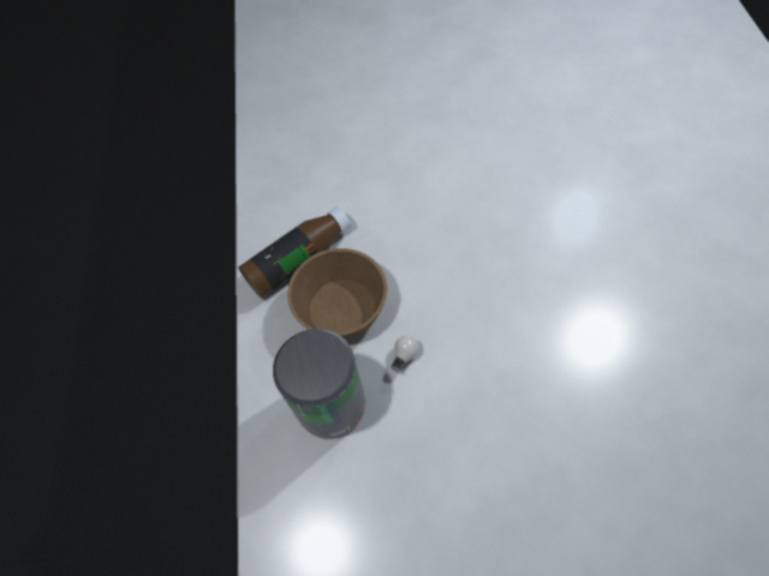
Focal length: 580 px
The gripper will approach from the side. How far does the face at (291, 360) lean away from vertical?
90°
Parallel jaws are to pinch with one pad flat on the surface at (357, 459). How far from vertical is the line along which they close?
0°
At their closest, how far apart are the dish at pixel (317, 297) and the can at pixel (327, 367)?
2.1 centimetres
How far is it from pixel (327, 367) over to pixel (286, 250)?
19.3 centimetres
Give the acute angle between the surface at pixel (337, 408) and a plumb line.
0°
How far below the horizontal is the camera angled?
60°
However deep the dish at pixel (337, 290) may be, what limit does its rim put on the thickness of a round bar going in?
10.0 centimetres
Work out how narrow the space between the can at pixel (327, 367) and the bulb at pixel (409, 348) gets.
3.5 centimetres
